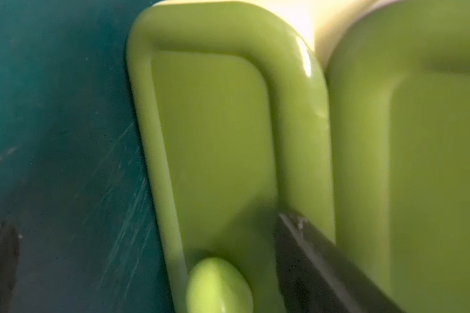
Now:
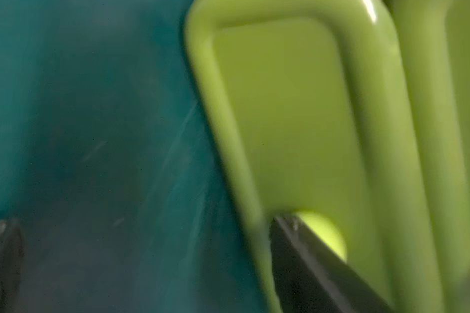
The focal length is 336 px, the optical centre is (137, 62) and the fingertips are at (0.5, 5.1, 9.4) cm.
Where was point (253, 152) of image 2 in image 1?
[178, 185]
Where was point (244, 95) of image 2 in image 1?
[175, 125]
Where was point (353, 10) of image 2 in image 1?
[287, 62]
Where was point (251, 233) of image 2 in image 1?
[171, 265]
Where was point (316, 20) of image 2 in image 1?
[251, 64]
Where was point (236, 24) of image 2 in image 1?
[175, 50]
